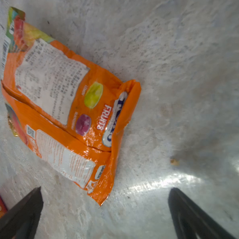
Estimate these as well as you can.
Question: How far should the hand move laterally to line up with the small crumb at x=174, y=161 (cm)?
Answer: Right 5.6cm.

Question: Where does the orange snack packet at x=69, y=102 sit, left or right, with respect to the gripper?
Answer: Left.

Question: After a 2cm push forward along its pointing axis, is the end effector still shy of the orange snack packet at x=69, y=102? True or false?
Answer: True.

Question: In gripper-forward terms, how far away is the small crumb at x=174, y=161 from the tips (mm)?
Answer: About 19mm.

